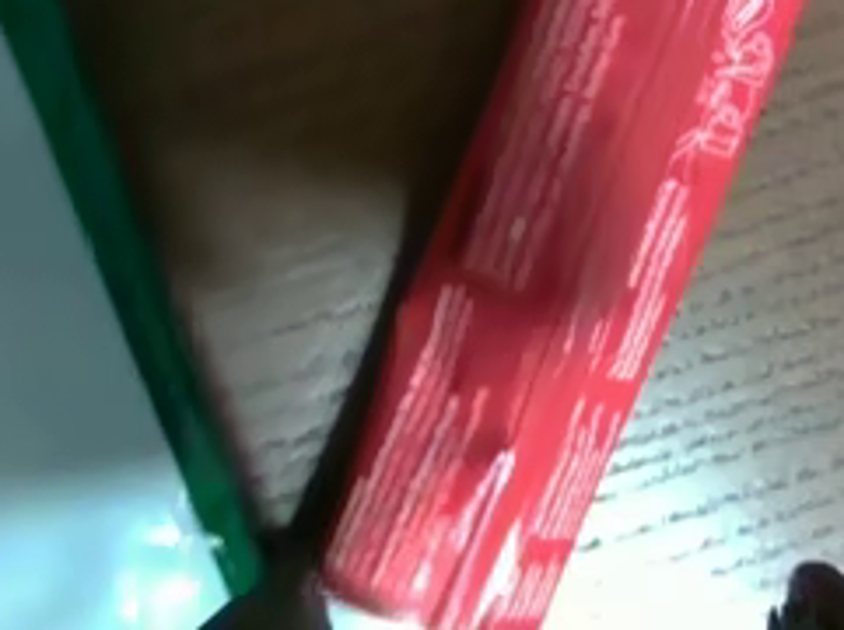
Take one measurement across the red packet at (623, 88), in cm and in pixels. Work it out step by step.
Actual size ≈ 2.7 cm
Edges: (511, 43), (748, 139)
Size in pixels = √((748 - 511)² + (139 - 43)²) = 256 px
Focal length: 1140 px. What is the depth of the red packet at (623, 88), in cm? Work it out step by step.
Depth = focal length × actual size / size in pixels = 1140 × 2.7 / 256 = 12.0 cm
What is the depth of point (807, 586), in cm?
8.7
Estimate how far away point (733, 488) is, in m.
0.144
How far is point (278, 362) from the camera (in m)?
0.129
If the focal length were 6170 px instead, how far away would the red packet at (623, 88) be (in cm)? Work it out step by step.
Depth = focal length × actual size / size in pixels = 6170 × 2.7 / 256 = 65.1 cm
